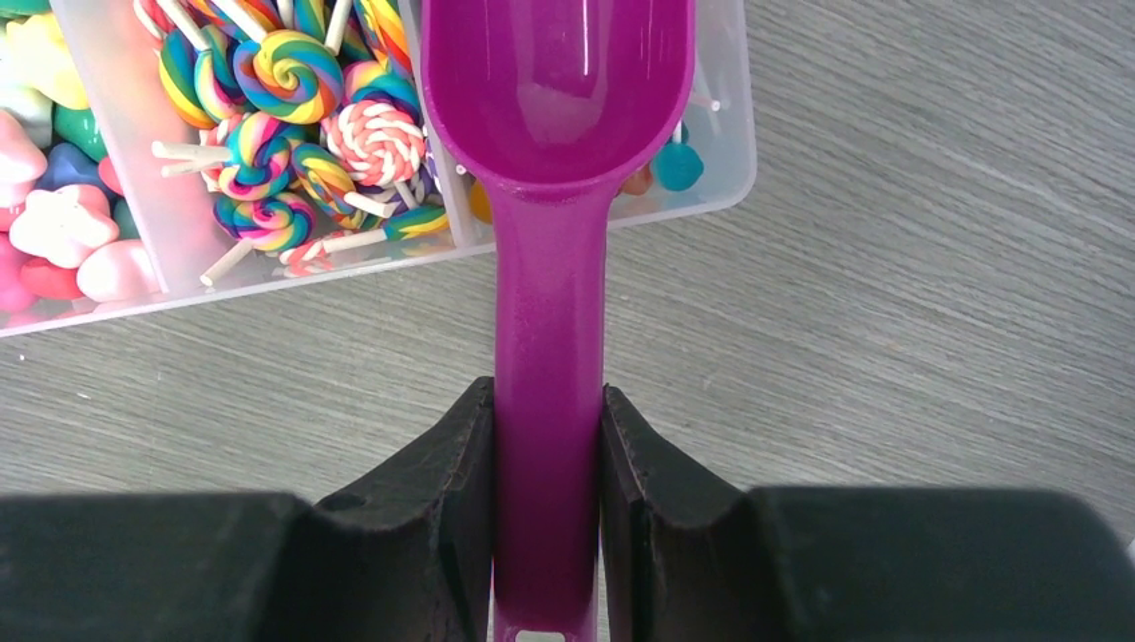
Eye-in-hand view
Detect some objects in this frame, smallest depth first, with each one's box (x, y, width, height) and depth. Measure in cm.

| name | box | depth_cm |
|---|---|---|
| rainbow swirl lollipop | [234, 31, 110, 93] | 13.1 |
| rainbow swirl lollipop | [159, 31, 56, 99] | 13.2 |
| rainbow swirl lollipop | [194, 25, 58, 98] | 13.7 |
| rainbow swirl lollipop | [344, 62, 78, 64] | 13.8 |
| pink swirl lollipop | [199, 114, 49, 79] | 14.0 |
| rainbow swirl lollipop | [217, 112, 87, 89] | 14.2 |
| rainbow swirl lollipop | [292, 143, 100, 87] | 14.3 |
| pink swirl lollipop | [323, 100, 104, 89] | 14.4 |
| pink star bead | [9, 185, 110, 84] | 14.9 |
| blue bead | [35, 142, 84, 60] | 15.2 |
| green bead | [54, 106, 53, 56] | 15.2 |
| rainbow swirl lollipop | [201, 193, 114, 93] | 15.4 |
| green bead | [112, 198, 29, 43] | 15.9 |
| blue bead | [652, 142, 52, 49] | 15.9 |

